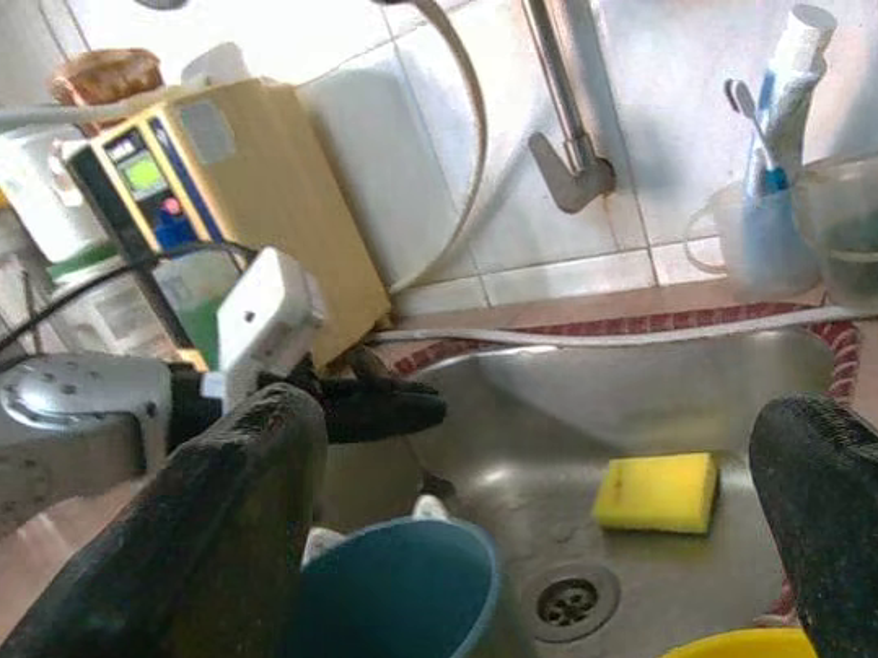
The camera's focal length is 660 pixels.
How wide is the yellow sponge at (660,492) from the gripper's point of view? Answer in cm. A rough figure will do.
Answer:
My estimate is 6 cm.
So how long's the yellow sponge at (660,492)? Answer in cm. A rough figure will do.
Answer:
Looks like 10 cm.
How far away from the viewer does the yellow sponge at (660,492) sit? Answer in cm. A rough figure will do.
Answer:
The depth is 55 cm.
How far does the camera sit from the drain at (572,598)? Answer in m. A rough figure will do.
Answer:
Roughly 0.53 m.
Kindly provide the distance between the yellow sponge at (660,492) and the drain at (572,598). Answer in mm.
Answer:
My estimate is 114 mm.
